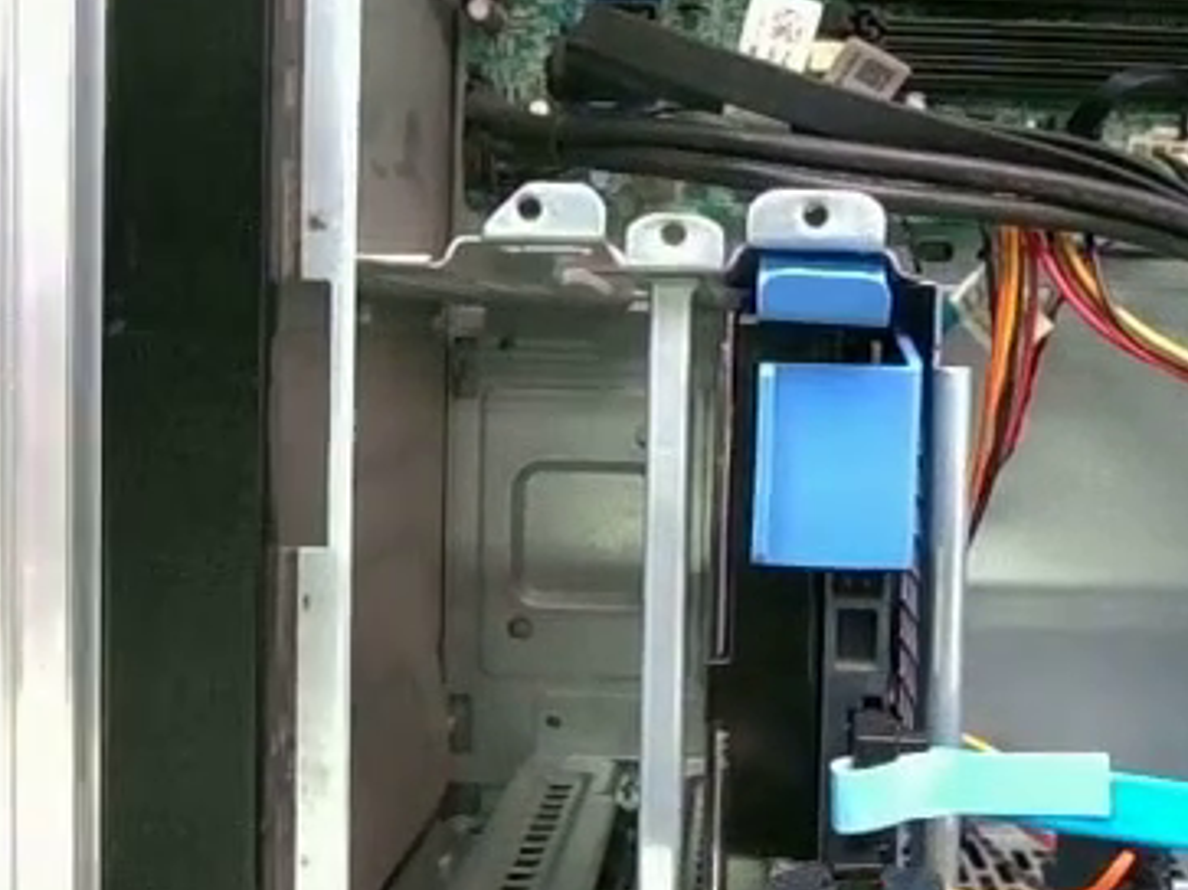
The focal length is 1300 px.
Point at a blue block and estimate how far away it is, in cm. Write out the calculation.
Position in the image: (836, 423)
Edge pixels: (837, 364), (837, 567)
Apparent span = 567 - 364 = 203 px
Actual span ≈ 2.6 cm
Depth = focal length * actual span / apparent span = 1300 * 2.6 / 203 = 16.7 cm
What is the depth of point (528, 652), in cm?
31.8
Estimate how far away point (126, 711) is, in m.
0.15
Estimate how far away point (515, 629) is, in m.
0.32
